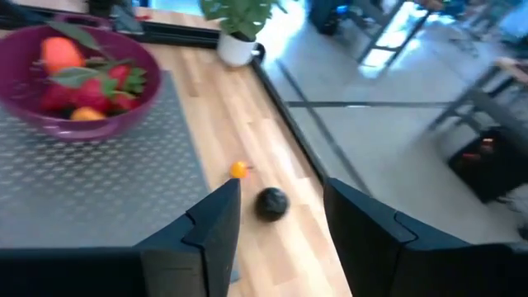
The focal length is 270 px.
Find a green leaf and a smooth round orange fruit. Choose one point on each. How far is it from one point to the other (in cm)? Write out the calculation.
Green leaf: pixel (72, 77), depth: about 26.9 cm
Smooth round orange fruit: pixel (61, 57), depth: about 27.8 cm
Offset across the image: about 2.9 cm
Depth offset = 27.8 - 26.9 = 0.9 cm
Distance = sqrt(offset across the image^2 + depth offset^2) = sqrt(2.9^2 + 0.9^2) = 3.0 cm
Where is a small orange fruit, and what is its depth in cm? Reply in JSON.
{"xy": [239, 167], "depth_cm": 48.6}
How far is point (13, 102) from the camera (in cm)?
25.1
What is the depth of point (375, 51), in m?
3.313
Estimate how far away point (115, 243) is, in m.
0.240
